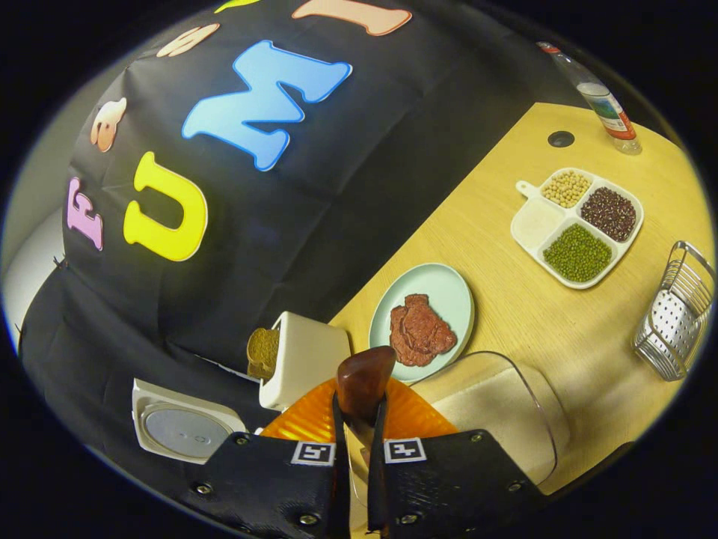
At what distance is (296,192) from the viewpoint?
471mm

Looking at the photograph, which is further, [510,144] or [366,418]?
[510,144]

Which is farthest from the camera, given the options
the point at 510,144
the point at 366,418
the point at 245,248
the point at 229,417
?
the point at 245,248

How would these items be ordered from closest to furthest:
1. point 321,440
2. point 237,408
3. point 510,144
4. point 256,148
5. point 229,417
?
point 321,440, point 229,417, point 510,144, point 256,148, point 237,408

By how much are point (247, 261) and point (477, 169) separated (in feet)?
1.90

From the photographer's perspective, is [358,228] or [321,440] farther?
[358,228]

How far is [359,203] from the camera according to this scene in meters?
0.49

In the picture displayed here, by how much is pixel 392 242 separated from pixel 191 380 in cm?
89.0

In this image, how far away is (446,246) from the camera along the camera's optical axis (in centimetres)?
39.7

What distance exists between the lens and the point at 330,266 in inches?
22.72

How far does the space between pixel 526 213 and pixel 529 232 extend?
0.04 meters

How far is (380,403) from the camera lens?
3.88 inches

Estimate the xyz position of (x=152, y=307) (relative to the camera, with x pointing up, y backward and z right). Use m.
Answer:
(-0.141, -0.571, -0.699)

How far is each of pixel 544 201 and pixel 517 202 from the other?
5.2 cm

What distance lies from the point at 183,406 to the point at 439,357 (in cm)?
40.5

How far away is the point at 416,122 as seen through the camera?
386 mm

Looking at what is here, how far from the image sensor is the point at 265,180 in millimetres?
450

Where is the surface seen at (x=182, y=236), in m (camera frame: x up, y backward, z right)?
(0.098, -0.489, -0.453)

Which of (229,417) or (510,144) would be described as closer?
(229,417)

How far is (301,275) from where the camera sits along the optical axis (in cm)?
58.6

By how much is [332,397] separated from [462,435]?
0.07 m

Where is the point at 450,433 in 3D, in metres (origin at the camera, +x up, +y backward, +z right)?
(-0.078, -0.073, 0.039)

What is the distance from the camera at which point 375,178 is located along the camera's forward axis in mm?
460
